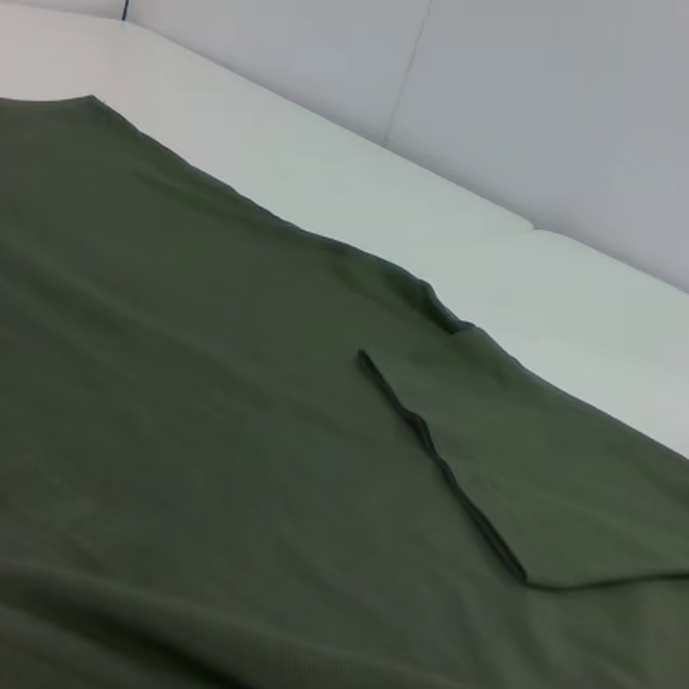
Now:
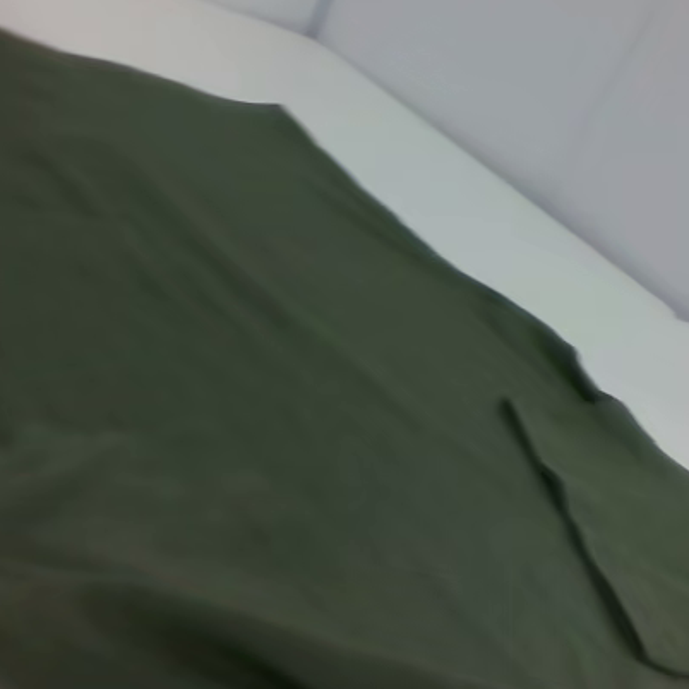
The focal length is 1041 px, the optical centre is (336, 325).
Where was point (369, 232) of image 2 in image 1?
[202, 209]
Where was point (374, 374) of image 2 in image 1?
[218, 357]
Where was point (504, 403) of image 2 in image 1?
[361, 355]
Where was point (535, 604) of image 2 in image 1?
[410, 555]
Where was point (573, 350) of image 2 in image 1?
[426, 285]
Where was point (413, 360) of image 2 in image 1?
[260, 333]
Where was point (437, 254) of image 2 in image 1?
[277, 217]
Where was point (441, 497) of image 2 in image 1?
[300, 469]
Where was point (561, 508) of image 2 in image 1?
[429, 449]
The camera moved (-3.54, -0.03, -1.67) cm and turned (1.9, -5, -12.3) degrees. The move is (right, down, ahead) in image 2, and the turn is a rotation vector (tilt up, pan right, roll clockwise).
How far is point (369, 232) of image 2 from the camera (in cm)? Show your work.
Same point in image 1: (202, 209)
Lens distortion: small
Corrected for the turn = (202, 209) rotated by (-1.9, 5, 12.3) degrees = (317, 228)
Shift in x = 317 - 369 = -52 px
Pixels from centre = 317 - 336 = -19 px
Depth = (focal length * move right - pixels from centre * move ahead) / shift = (1041 * (-3.54) - (-19) * (-1.67)) / (-52) = (-3685.14 - 31.73) / (-52) = -3716.87 / (-52) = 71.5 cm
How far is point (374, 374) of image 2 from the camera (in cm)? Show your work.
Same point in image 1: (218, 357)
Lens distortion: small
Corrected for the turn = (218, 357) rotated by (-1.9, 5, 12.3) degrees = (301, 375)
Shift in x = 301 - 374 = -73 px
Pixels from centre = 301 - 336 = -35 px
Depth = (focal length * move right - pixels from centre * move ahead) / shift = (1041 * (-3.54) - (-35) * (-1.67)) / (-73) = (-3685.14 - 58.45) / (-73) = -3743.59 / (-73) = 51.3 cm
